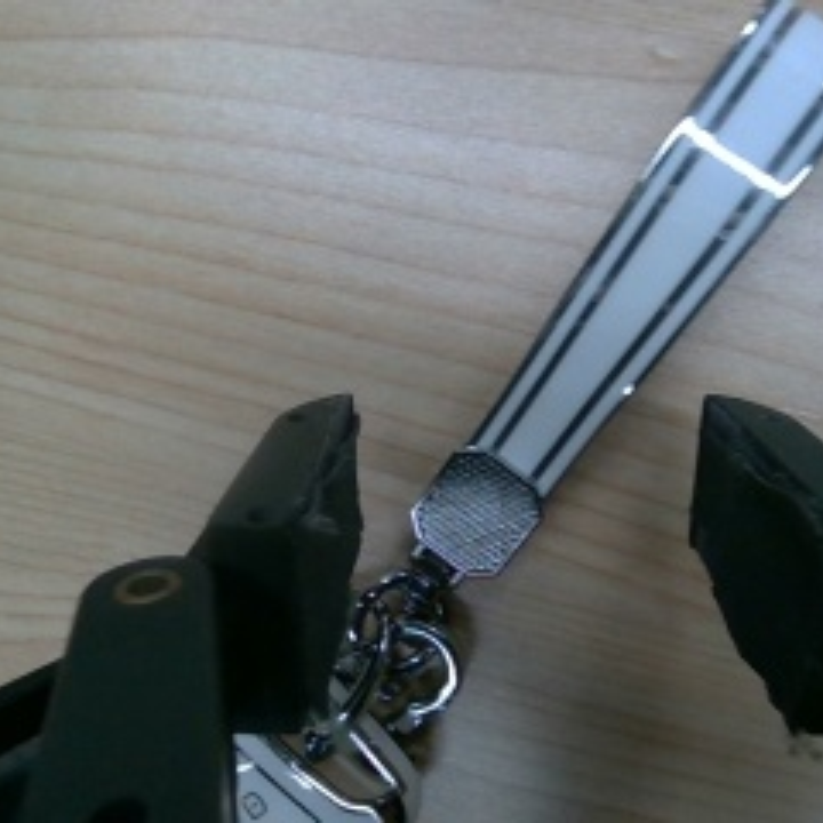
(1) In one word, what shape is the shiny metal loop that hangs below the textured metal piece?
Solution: Round
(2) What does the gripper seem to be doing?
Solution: Picking up a keychain
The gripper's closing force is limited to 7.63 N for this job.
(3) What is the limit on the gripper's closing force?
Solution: 7.63 N
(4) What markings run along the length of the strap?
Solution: Dark stripes run lengthwise along the pale strap.
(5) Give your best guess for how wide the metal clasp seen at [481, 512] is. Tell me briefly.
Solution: About 0.6 in.
